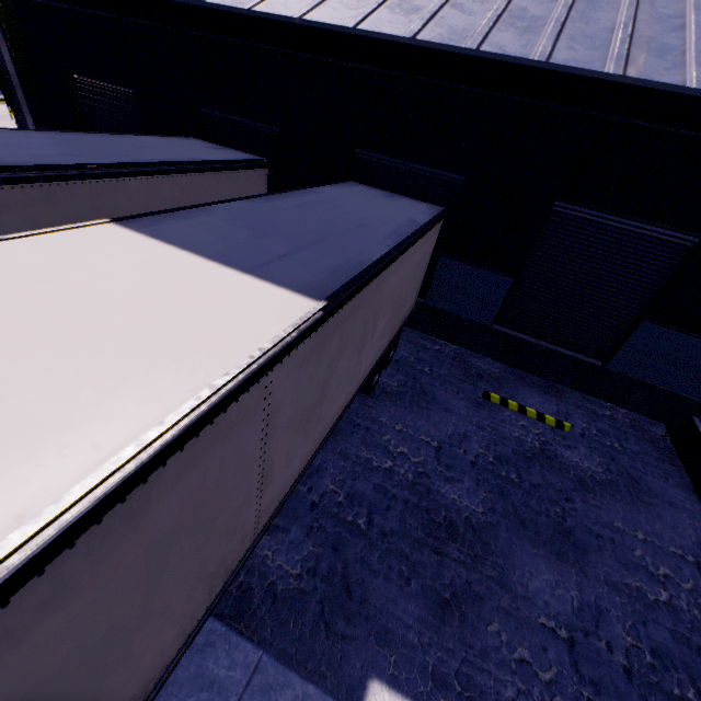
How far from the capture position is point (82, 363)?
6.68 ft

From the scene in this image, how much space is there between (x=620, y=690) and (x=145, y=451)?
6879 millimetres

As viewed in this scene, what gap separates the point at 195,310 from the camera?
8.94ft

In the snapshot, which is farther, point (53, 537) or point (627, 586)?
point (627, 586)

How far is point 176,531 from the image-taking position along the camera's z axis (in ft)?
7.43

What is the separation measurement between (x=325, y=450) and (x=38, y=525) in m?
5.91

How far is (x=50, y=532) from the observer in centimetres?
137

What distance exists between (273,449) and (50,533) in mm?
2098

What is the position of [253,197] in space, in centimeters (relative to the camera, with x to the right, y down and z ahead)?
(-162, -256, 587)

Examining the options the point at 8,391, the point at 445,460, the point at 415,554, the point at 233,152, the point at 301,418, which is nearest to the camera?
the point at 8,391

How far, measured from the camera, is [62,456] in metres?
1.55

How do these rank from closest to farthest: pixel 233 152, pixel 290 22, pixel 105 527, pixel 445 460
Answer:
pixel 105 527 → pixel 290 22 → pixel 445 460 → pixel 233 152

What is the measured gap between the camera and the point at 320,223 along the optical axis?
538cm

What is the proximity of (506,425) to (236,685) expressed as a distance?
723cm

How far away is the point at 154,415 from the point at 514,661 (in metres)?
5.86

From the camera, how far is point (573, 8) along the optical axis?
9.31 ft

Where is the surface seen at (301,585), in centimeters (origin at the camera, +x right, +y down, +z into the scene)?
(-70, 337, 503)

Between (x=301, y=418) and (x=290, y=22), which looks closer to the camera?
(x=290, y=22)

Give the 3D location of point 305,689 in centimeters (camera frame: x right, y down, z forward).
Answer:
(-49, 368, 380)

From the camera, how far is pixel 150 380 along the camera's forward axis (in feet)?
6.65

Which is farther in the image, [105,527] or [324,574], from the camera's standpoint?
[324,574]

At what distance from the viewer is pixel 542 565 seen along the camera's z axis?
5.93 metres

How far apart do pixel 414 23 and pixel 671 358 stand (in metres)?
9.63
